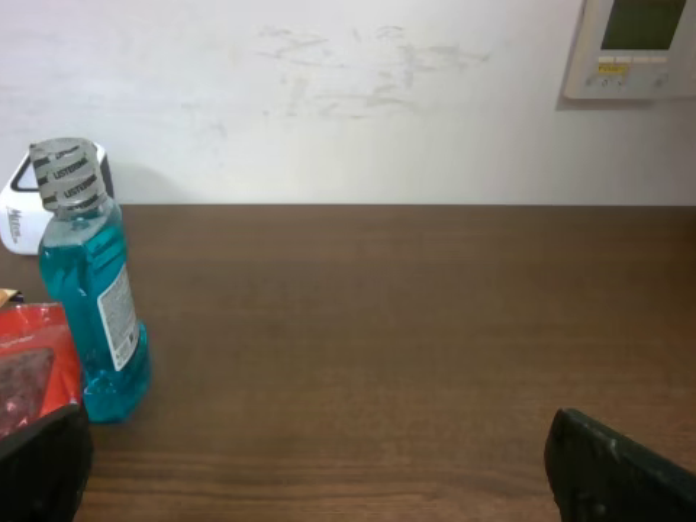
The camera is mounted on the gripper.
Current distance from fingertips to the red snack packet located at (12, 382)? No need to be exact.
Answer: 27 cm
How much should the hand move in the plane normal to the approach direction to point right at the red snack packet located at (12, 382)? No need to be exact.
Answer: 19 cm left / 12 cm down
